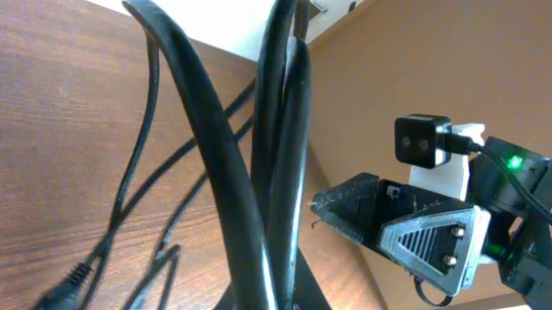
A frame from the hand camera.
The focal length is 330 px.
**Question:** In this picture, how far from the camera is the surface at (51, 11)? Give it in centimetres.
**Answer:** 49 centimetres

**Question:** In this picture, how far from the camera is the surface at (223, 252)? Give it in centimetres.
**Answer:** 54 centimetres

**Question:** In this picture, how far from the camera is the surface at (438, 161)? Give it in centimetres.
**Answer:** 27 centimetres

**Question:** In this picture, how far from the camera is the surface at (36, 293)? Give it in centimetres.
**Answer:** 32 centimetres

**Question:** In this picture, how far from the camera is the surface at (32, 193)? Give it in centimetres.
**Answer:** 36 centimetres

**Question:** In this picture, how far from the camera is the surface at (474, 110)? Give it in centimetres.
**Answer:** 81 centimetres

